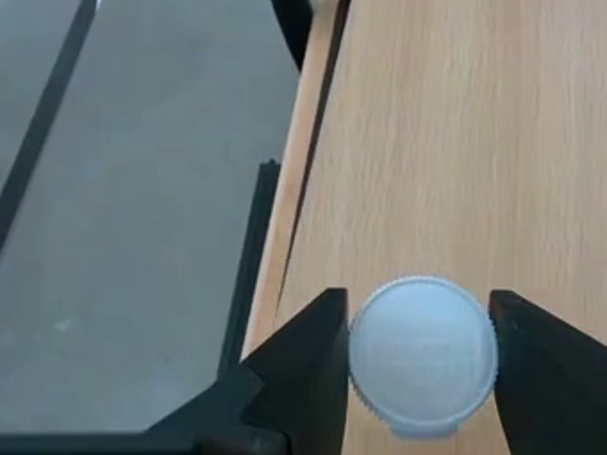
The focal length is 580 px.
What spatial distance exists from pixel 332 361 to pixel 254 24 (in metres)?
1.627

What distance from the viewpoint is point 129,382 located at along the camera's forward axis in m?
1.281

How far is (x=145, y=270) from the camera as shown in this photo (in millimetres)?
1380

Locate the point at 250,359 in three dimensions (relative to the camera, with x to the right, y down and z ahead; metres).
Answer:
(-0.007, 0.017, 0.077)

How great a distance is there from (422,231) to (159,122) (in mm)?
1459

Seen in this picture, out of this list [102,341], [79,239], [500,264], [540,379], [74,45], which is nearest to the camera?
[540,379]

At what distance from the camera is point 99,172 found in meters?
1.538

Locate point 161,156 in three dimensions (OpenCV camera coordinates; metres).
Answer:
(-0.354, -0.181, 1.504)

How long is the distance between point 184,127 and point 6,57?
699mm

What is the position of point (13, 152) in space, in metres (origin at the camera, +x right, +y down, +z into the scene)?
(-0.777, -0.204, 1.645)

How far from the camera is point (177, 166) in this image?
1.474m

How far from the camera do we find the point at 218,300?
1.297 meters

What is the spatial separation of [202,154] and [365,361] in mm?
1410

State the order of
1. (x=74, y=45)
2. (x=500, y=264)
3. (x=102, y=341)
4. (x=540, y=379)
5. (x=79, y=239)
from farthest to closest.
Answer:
1. (x=74, y=45)
2. (x=79, y=239)
3. (x=102, y=341)
4. (x=500, y=264)
5. (x=540, y=379)

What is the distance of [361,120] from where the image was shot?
20.0 cm

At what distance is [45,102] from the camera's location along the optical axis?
5.558 feet

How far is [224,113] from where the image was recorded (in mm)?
1503

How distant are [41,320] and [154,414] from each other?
38.1 centimetres

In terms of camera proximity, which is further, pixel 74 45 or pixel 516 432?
pixel 74 45

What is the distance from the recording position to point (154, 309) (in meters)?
1.332

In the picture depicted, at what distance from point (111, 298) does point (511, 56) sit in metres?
1.306

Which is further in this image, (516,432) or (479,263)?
(479,263)

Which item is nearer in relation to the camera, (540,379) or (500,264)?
(540,379)
